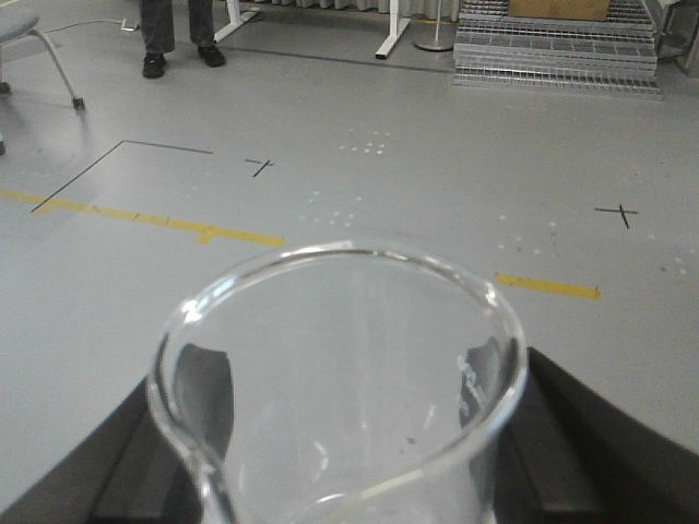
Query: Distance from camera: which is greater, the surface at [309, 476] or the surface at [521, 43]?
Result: The surface at [521, 43]
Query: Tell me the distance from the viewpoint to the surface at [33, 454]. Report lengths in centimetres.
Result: ~119 cm
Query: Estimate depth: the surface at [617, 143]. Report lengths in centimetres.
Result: ~228 cm
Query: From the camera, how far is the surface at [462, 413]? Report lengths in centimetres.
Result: ~12 cm
